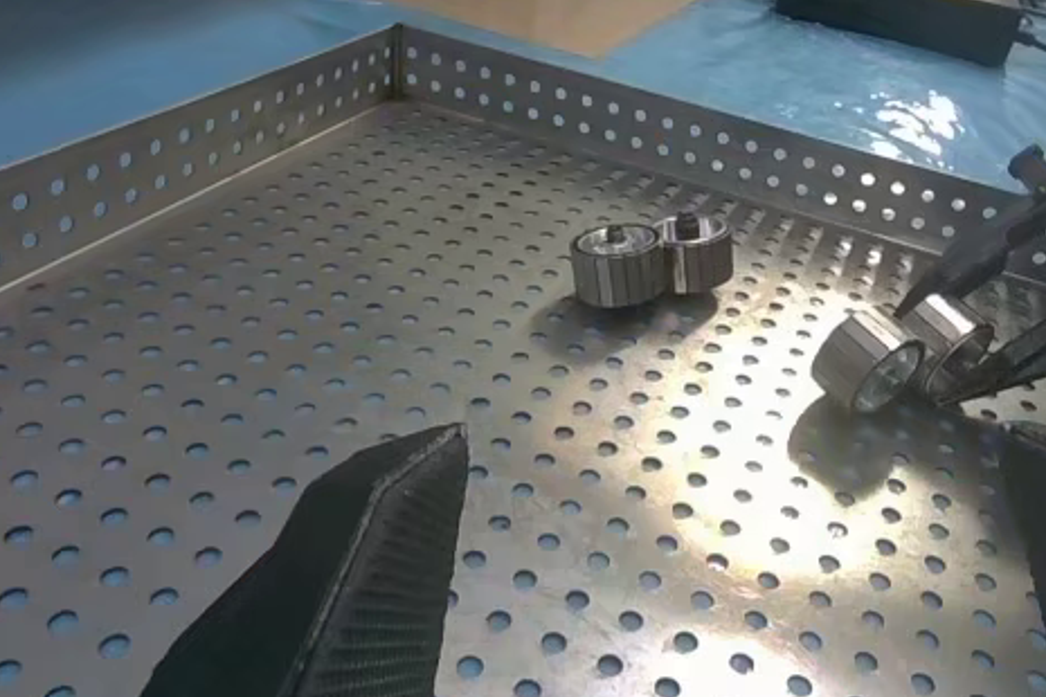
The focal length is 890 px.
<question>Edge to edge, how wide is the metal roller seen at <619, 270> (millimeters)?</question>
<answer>approximately 34 mm</answer>
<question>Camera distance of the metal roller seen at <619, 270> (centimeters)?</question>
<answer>approximately 31.9 cm</answer>
